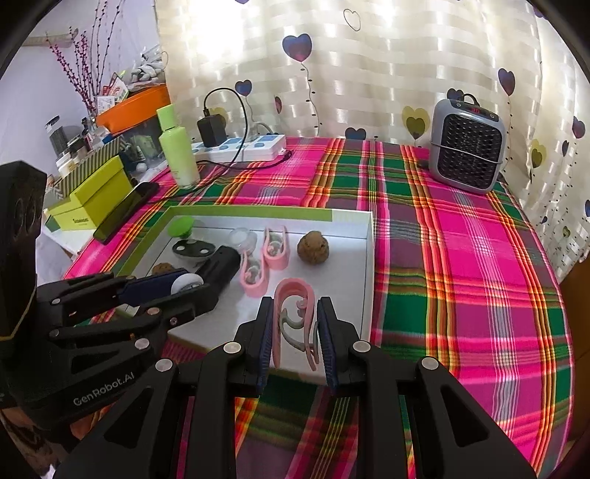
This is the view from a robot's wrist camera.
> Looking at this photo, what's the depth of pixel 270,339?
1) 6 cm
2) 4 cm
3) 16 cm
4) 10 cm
4
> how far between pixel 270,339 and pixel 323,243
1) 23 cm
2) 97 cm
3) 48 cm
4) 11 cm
4
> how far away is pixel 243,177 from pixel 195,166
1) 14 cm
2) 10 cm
2
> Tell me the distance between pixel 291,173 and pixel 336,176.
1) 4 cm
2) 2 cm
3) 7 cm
3
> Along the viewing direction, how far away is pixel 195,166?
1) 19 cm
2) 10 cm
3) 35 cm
3
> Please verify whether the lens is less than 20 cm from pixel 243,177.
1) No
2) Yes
1
